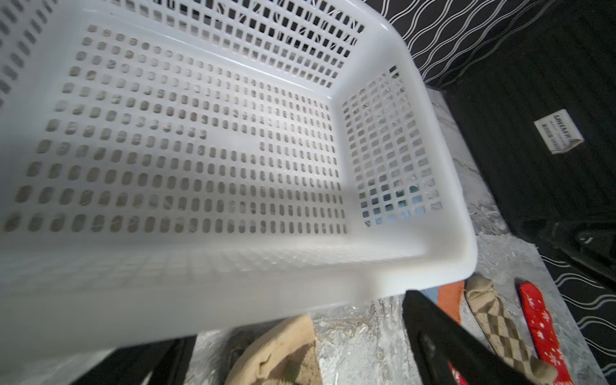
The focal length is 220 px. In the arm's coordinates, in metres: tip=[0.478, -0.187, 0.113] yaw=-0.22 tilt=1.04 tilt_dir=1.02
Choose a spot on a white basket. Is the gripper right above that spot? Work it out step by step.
White basket: pixel (229, 183)
Where the gripper would land: (304, 305)
Error right in the image ≈ -0.027 m
Error up in the image ≈ 0.090 m
Image right, in the arm's axes = (cos(yaw), sin(yaw)) = (cos(-0.22), sin(-0.22)) = (0.976, -0.218)
Image up, in the arm's axes = (-sin(yaw), cos(yaw)) = (0.218, 0.976)
Move = error right × image right + error up × image up = -0.027 × (0.976, -0.218) + 0.090 × (0.218, 0.976) = (-0.007, 0.094) m
New position = tip + move = (0.478, -0.187) + (-0.007, 0.094) = (0.471, -0.093) m
Length of the move = √((-0.007)² + 0.094²) = 0.094 m
Lined up (within 0.02 m)? 0.094 ≥ 0.02, so no
